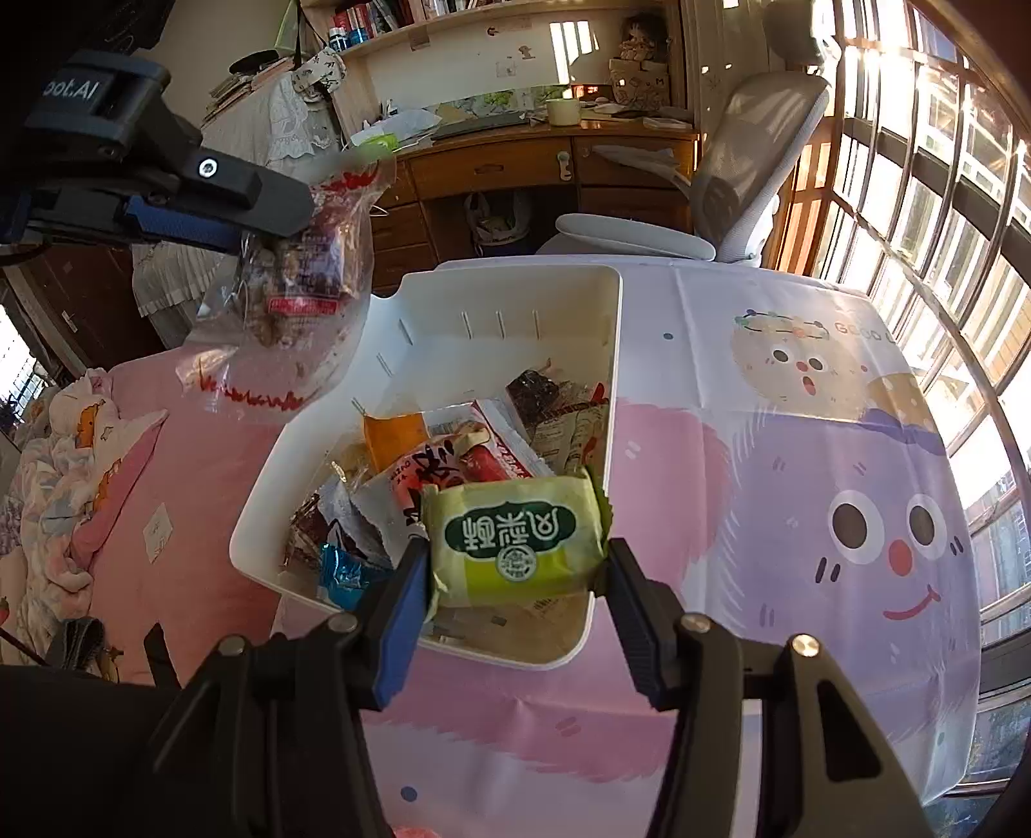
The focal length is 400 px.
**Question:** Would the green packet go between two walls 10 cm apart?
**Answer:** Yes.

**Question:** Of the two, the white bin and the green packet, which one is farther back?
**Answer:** The white bin.

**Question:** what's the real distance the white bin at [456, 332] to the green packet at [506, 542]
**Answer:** 34.3 cm.

